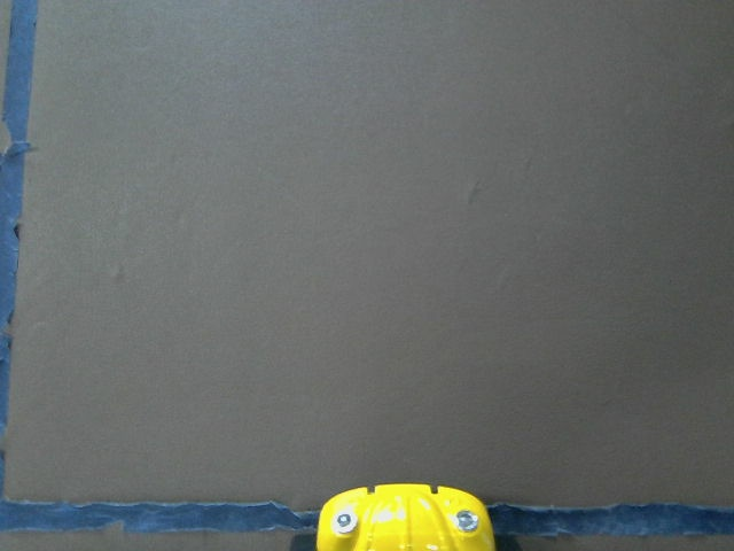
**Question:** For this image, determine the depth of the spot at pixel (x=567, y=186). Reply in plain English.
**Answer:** I'd say 182 millimetres.

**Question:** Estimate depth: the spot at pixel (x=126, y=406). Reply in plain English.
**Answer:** 180 millimetres.

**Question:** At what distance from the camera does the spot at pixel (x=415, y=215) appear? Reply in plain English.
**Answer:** Depth: 184 millimetres.

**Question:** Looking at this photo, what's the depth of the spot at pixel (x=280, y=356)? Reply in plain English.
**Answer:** It's about 179 millimetres away.

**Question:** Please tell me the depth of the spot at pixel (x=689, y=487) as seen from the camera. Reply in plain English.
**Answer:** The camera is 167 millimetres from the spot at pixel (x=689, y=487).

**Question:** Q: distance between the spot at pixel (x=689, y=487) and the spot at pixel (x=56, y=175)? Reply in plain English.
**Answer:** About 238 millimetres apart.

